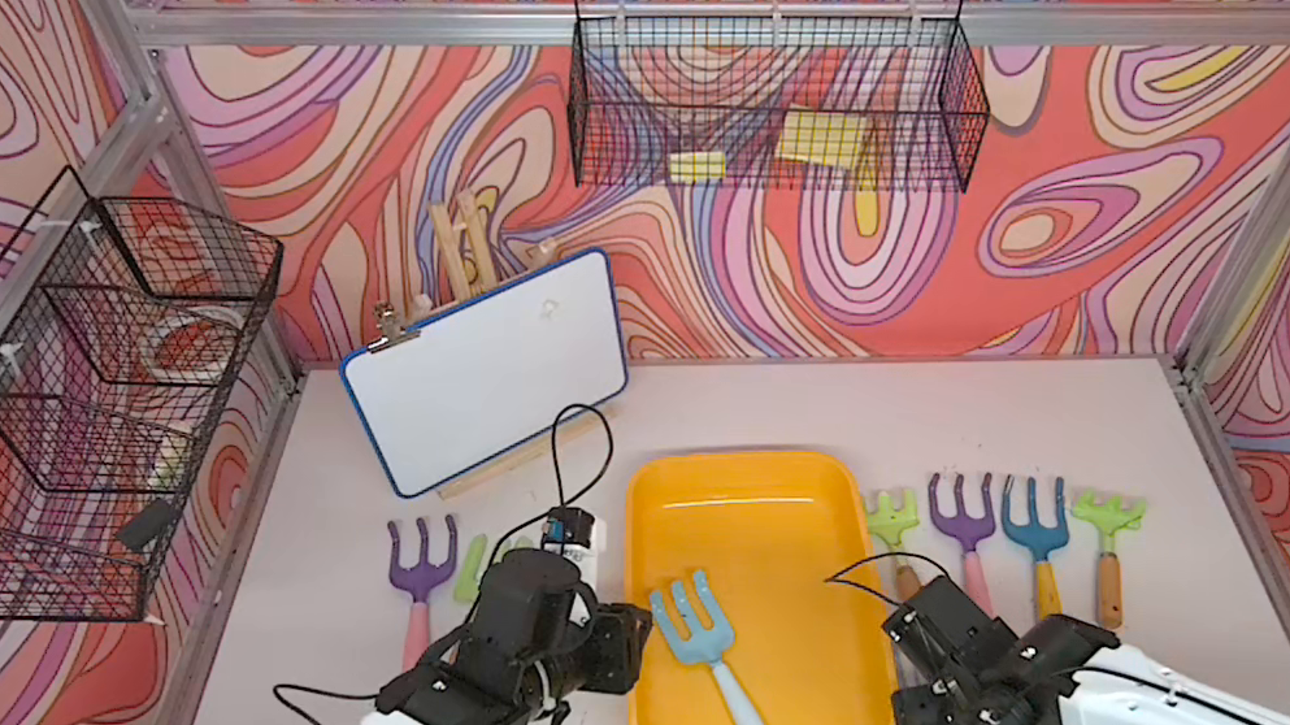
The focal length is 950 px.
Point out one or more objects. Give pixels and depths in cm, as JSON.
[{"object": "wooden easel stand", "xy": [461, 257], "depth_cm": 92.8}, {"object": "blue framed whiteboard", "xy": [454, 391], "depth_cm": 93.3}]
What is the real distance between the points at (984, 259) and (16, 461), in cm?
99.8
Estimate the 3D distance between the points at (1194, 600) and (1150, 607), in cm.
4.6
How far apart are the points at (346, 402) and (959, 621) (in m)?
0.609
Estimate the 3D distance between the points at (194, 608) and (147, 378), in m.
0.325
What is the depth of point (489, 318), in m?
0.954
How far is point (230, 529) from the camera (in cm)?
112.5
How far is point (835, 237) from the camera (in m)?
1.128
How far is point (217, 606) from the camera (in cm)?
106.4
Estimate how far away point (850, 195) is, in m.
1.091
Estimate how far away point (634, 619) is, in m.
0.778
